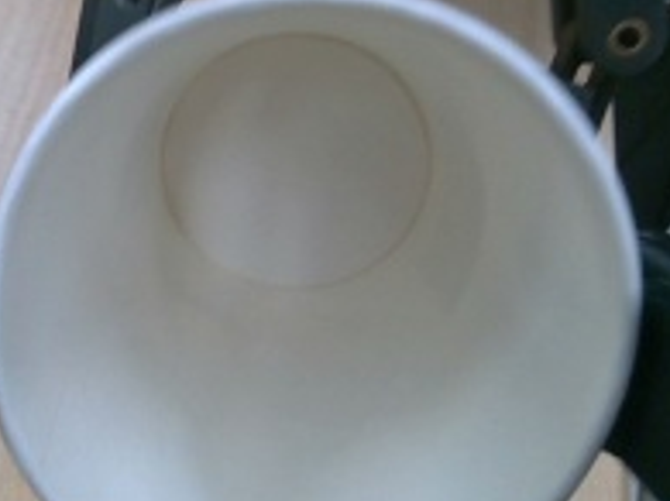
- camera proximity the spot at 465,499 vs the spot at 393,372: The spot at 465,499.
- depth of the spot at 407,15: 2.8 inches.
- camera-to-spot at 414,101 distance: 5.0 inches.
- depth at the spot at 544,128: 3.2 inches.
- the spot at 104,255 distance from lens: 3.9 inches.
